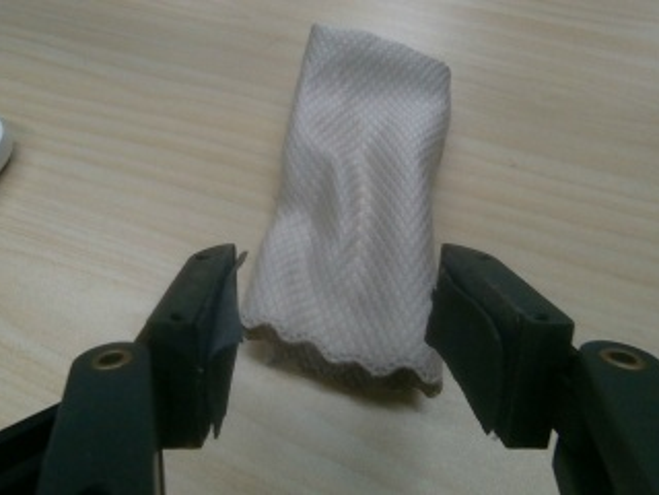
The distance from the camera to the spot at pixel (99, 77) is 210 millimeters.
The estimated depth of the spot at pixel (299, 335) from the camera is 134 millimeters.
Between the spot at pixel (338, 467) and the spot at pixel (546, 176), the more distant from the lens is the spot at pixel (546, 176).
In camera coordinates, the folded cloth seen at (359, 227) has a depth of 150 millimeters.
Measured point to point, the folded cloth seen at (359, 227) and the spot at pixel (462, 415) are 67 millimeters apart.
